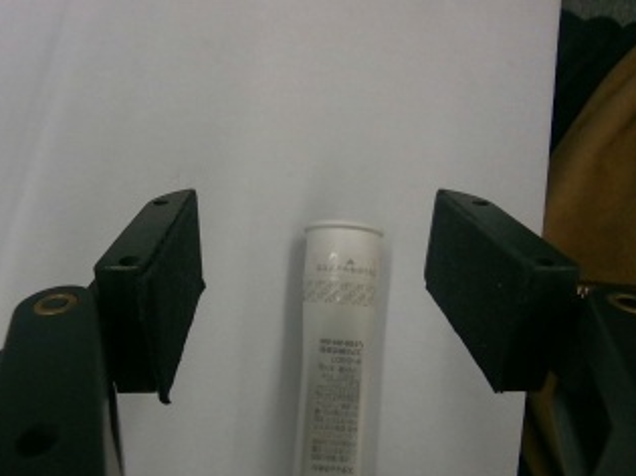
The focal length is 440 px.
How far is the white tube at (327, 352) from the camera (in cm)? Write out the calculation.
Real size ≈ 2.1 cm
Opposite edges: (303, 351), (369, 356)
Size in the image = √((369 − 303)² + (356 − 351)²) = 66 px
Depth = focal length × real size ÷ size in the image = 440 × 2.1 ÷ 66 = 14.0 cm
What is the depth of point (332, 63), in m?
0.177
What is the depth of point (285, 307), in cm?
15.7
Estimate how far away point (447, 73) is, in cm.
17.8
